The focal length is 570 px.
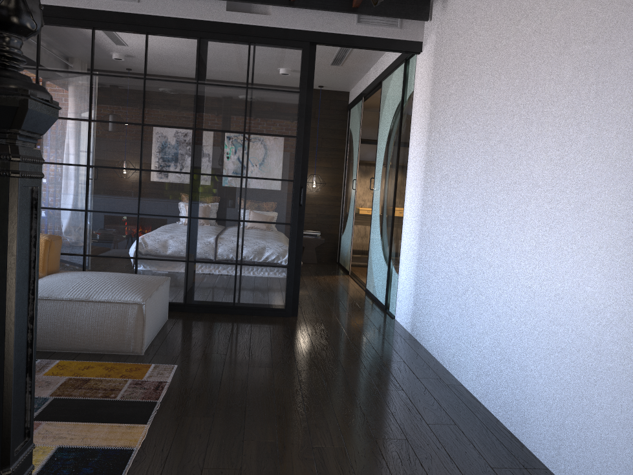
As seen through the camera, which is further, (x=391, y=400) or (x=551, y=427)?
(x=391, y=400)

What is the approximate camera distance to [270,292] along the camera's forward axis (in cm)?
500

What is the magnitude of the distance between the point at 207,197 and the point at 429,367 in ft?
7.65

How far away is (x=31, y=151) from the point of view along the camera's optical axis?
4.06 feet

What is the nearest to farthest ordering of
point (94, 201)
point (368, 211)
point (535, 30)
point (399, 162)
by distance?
point (535, 30), point (94, 201), point (399, 162), point (368, 211)

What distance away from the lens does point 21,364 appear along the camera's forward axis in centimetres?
127

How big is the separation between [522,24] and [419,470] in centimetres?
225

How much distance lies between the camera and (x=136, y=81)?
4748 mm

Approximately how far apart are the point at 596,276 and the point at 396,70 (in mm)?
4077

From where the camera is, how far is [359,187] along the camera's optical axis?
364 inches

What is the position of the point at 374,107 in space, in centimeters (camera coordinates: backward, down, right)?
(-865, -197, 88)

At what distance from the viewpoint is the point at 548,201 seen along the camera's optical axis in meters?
2.60

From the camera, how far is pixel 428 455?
8.22ft

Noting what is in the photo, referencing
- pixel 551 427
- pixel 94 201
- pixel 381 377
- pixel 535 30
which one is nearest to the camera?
pixel 551 427

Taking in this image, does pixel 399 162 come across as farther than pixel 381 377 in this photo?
Yes

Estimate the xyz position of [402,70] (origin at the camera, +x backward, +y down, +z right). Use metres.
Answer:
(-5.55, -1.62, 0.83)

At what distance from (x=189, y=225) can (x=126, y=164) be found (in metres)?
0.73

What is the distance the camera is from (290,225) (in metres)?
4.97

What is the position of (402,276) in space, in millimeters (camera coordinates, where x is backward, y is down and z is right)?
(-5112, 343, 766)

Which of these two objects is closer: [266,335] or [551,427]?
[551,427]

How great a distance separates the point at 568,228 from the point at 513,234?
20.7 inches

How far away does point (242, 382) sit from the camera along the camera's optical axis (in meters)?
3.26

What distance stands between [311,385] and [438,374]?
900 millimetres
